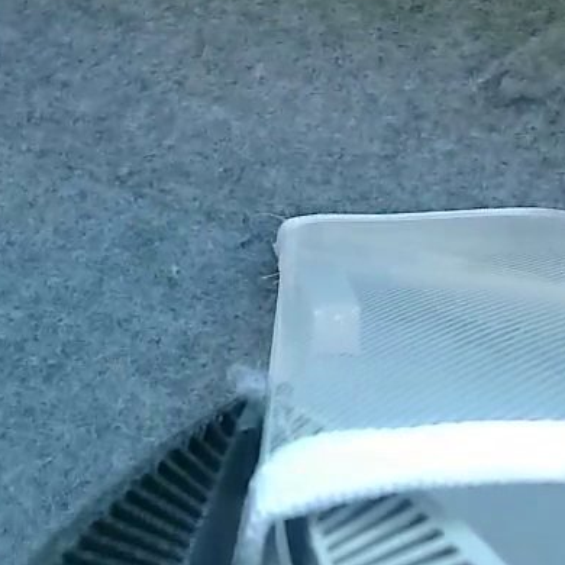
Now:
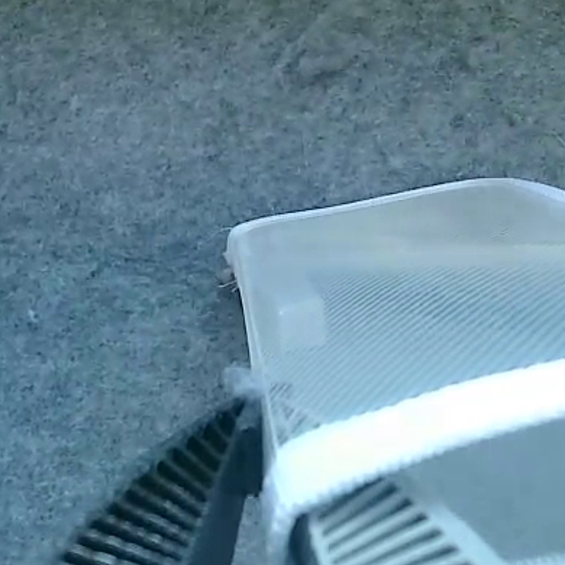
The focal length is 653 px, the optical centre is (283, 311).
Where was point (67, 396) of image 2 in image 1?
[191, 358]
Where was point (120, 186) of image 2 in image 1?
[288, 163]
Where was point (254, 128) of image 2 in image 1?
[436, 137]
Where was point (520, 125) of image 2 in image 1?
out of view
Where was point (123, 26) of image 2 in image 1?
[323, 6]
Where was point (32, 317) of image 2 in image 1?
[173, 273]
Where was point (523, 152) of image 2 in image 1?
out of view
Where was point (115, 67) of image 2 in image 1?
[306, 44]
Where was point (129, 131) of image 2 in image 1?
[308, 111]
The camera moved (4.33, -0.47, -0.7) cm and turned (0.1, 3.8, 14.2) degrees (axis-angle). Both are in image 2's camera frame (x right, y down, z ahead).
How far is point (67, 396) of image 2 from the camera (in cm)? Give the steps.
Match in image 1: (191, 358)
Lens distortion: small
Corrected for the turn = (191, 358) rotated by (-0.1, -3.8, -14.2) degrees = (162, 386)
Parallax in x = 162 - 67 = 95 px
Pixels from centre = 162 - 283 = -121 px
Depth = (focal length × move right - pixels from centre × move ahead) / parallax = (653 × 4.33 - (-121) × (-0.7)) / 95 = (2827.49 - 84.7) / 95 = 2742.79 / 95 = 28.9 cm
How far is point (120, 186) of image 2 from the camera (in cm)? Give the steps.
Match in image 1: (288, 163)
Lens distortion: small
Corrected for the turn = (288, 163) rotated by (-0.1, -3.8, -14.2) degrees = (209, 172)
Parallax in x = 209 - 120 = 89 px
Pixels from centre = 209 - 283 = -74 px
Depth = (focal length × move right - pixels from centre × move ahead) / parallax = (653 × 4.33 - (-74) × (-0.7)) / 89 = (2827.49 - 51.8) / 89 = 2775.69 / 89 = 31.2 cm
